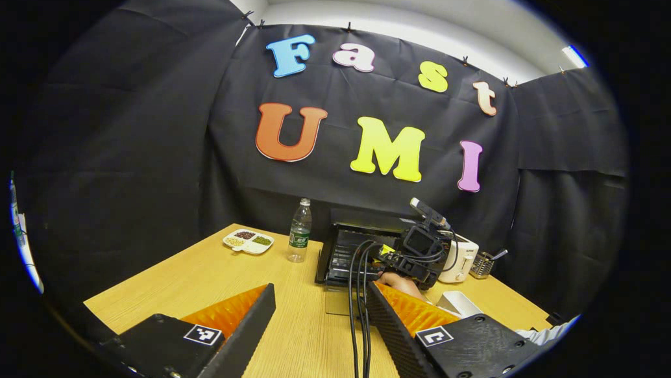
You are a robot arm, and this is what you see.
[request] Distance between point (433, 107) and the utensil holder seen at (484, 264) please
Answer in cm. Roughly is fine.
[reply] 86cm
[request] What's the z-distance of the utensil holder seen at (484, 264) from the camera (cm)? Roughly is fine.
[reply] 55cm
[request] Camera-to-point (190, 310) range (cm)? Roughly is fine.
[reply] 24cm
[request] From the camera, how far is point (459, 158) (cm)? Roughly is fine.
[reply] 88cm
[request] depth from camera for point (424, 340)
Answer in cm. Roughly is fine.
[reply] 6cm
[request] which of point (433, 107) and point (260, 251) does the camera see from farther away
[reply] point (433, 107)
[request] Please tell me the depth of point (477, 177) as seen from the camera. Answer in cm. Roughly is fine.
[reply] 88cm
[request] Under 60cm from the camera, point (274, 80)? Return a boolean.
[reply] false
